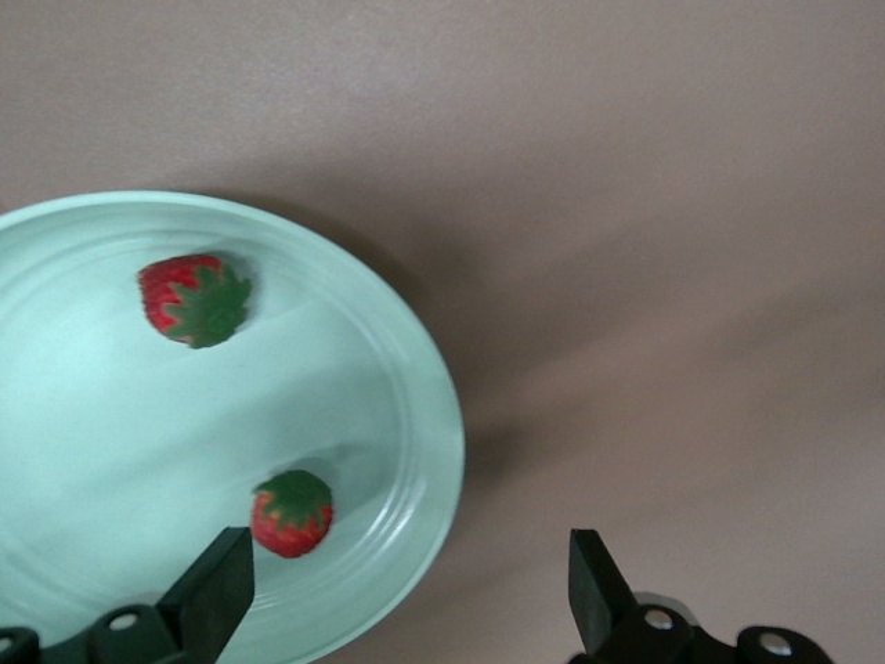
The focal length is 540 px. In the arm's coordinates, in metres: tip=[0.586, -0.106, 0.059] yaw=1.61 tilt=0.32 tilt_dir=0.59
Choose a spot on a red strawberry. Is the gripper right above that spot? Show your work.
Red strawberry: pixel (195, 298)
Where the gripper would land: (397, 443)
Offset right in the picture ≈ -0.061 m
Offset up in the picture ≈ 0.070 m
Picture right, in the arm's axes = (cos(yaw), sin(yaw)) = (cos(1.61), sin(1.61)) = (-0.039, 0.999)
Picture up, in the arm's axes = (-sin(yaw), cos(yaw)) = (-0.999, -0.039)
Move = offset right × picture right + offset up × picture up = -0.061 × (-0.039, 0.999) + 0.070 × (-0.999, -0.039) = (-0.068, -0.064) m
New position = tip + move = (0.586, -0.106) + (-0.068, -0.064) = (0.518, -0.170) m
Distance to move = √((-0.068)² + (-0.064)²) = 0.093 m
Lined up (within 0.02 m)? 0.093 ≥ 0.02, so no
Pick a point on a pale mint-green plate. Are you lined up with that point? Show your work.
Pale mint-green plate: pixel (140, 439)
Where the gripper would land: (397, 443)
Offset right in the picture ≈ -0.097 m
Offset up in the picture ≈ 0.011 m
Picture right, in the arm's axes = (cos(yaw), sin(yaw)) = (cos(1.61), sin(1.61)) = (-0.039, 0.999)
Picture up, in the arm's axes = (-sin(yaw), cos(yaw)) = (-0.999, -0.039)
Move = offset right × picture right + offset up × picture up = -0.097 × (-0.039, 0.999) + 0.011 × (-0.999, -0.039) = (-0.007, -0.097) m
New position = tip + move = (0.586, -0.106) + (-0.007, -0.097) = (0.579, -0.203) m
Distance to move = √((-0.007)² + (-0.097)²) = 0.097 m
Lined up (within 0.02 m)? 0.097 ≥ 0.02, so no
